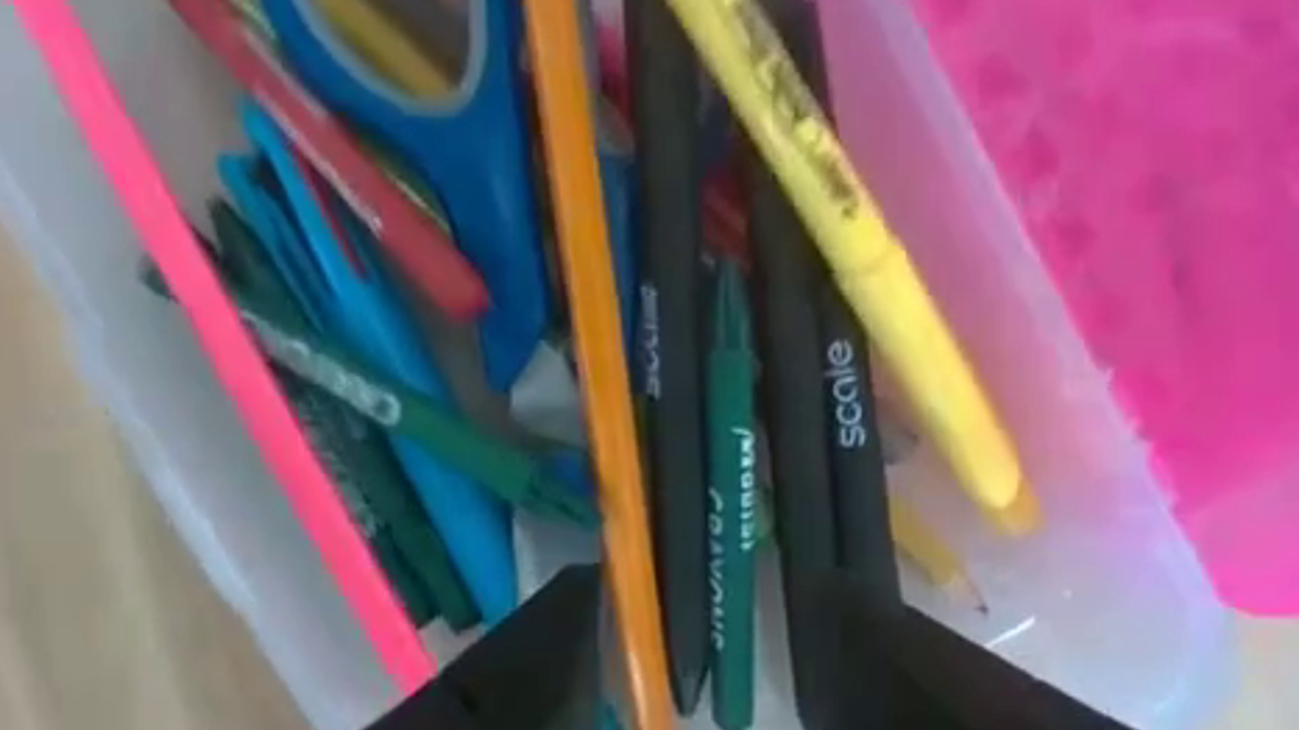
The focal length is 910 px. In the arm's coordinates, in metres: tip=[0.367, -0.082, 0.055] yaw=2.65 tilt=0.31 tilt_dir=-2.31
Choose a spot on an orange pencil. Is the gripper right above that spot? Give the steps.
Orange pencil: at (595, 413)
Spot straight below the gripper: (661, 541)
Gap right in the picture: about -0.012 m
Gap up in the picture: about 0.022 m
Picture right, in the arm's axes = (cos(yaw), sin(yaw)) = (cos(2.65), sin(2.65)) = (-0.882, 0.472)
Picture up, in the arm's axes = (-sin(yaw), cos(yaw)) = (-0.472, -0.882)
Move = gap right * picture right + gap up * picture up = -0.012 * (-0.882, 0.472) + 0.022 * (-0.472, -0.882) = (0.000, -0.025) m
Goal = tip + move = (0.367, -0.082) + (0.000, -0.025) = (0.367, -0.107) m
Length of the move = sqrt(0.000^2 + (-0.025)^2) = 0.025 m
Lined up (within 0.02 m)? 0.025 >= 0.02, so no
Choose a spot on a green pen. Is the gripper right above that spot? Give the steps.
Green pen: at (728, 508)
Spot straight below the gripper: (661, 541)
Gap right in the picture: about 0.011 m
Gap up in the picture: about 0.006 m
Picture right, in the arm's axes = (cos(yaw), sin(yaw)) = (cos(2.65), sin(2.65)) = (-0.882, 0.472)
Picture up, in the arm's axes = (-sin(yaw), cos(yaw)) = (-0.472, -0.882)
Move = gap right * picture right + gap up * picture up = 0.011 * (-0.882, 0.472) + 0.006 * (-0.472, -0.882) = (-0.013, 0.000) m
Goal = tip + move = (0.367, -0.082) + (-0.013, 0.000) = (0.354, -0.082) m
Length of the move = sqrt((-0.013)^2 + 0.000^2) = 0.013 m
Lined up (within 0.02 m)? 0.013 < 0.02, so yes
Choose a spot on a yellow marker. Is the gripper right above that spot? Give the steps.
Yellow marker: at (826, 218)
Spot straight below the gripper: (661, 541)
Gap right in the picture: about 0.022 m
Gap up in the picture: about 0.052 m
Picture right, in the arm's axes = (cos(yaw), sin(yaw)) = (cos(2.65), sin(2.65)) = (-0.882, 0.472)
Picture up, in the arm's axes = (-sin(yaw), cos(yaw)) = (-0.472, -0.882)
Move = gap right * picture right + gap up * picture up = 0.022 * (-0.882, 0.472) + 0.052 * (-0.472, -0.882) = (-0.044, -0.035) m
Goal = tip + move = (0.367, -0.082) + (-0.044, -0.035) = (0.323, -0.117) m
Length of the move = sqrt((-0.044)^2 + (-0.035)^2) = 0.056 m
Lined up (within 0.02 m)? 0.056 >= 0.02, so no
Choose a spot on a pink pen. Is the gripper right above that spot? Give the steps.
Pink pen: at (213, 332)
Spot straight below the gripper: (661, 541)
Gap right in the picture: about -0.073 m
Gap up in the picture: about 0.034 m
Picture right, in the arm's axes = (cos(yaw), sin(yaw)) = (cos(2.65), sin(2.65)) = (-0.882, 0.472)
Picture up, in the arm's axes = (-sin(yaw), cos(yaw)) = (-0.472, -0.882)
Move = gap right * picture right + gap up * picture up = -0.073 * (-0.882, 0.472) + 0.034 * (-0.472, -0.882) = (0.048, -0.064) m
Goal = tip + move = (0.367, -0.082) + (0.048, -0.064) = (0.415, -0.146) m
Length of the move = sqrt(0.048^2 + (-0.064)^2) = 0.080 m
Lined up (within 0.02 m)? 0.080 >= 0.02, so no
